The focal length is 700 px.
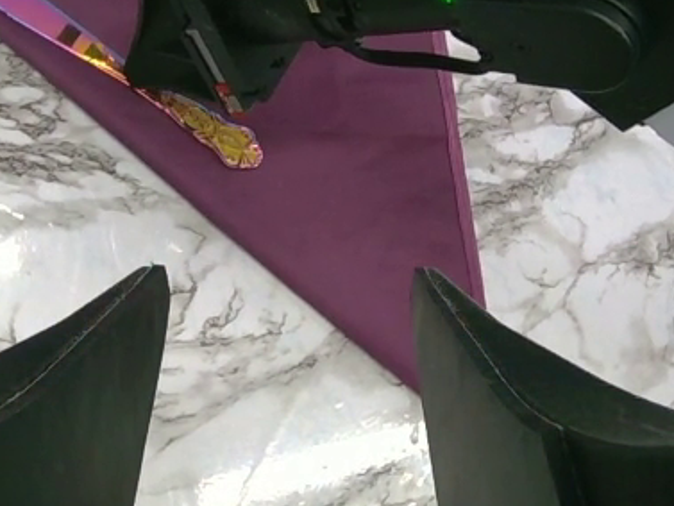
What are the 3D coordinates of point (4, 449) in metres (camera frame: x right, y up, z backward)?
(-0.035, -0.021, -0.074)

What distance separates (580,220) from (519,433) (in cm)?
47.1

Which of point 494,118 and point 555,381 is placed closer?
point 555,381

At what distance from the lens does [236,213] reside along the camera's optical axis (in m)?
0.397

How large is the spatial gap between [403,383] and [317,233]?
106mm

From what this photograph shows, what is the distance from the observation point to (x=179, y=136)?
387 mm

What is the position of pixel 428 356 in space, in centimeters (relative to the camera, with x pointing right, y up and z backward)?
(1.7, -1.9, -13.0)

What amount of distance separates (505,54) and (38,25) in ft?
0.853

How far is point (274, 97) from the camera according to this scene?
16.41 inches

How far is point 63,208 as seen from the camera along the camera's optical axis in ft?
1.183

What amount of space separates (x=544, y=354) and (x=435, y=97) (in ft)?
1.279

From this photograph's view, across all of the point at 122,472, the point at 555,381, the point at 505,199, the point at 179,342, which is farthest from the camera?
the point at 505,199

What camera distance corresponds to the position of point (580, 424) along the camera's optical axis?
7.0 cm

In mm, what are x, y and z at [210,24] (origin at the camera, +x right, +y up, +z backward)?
(-51, 92, -274)

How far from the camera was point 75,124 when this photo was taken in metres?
0.367

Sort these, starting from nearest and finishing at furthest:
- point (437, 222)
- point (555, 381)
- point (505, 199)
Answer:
point (555, 381) → point (437, 222) → point (505, 199)

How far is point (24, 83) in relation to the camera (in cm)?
35.8

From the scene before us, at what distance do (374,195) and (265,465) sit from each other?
0.171 metres

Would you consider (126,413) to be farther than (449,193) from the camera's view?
No

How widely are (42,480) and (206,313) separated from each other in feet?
1.005

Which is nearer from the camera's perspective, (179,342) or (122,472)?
(122,472)

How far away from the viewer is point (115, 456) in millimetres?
113

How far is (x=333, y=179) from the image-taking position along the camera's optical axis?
1.403 ft
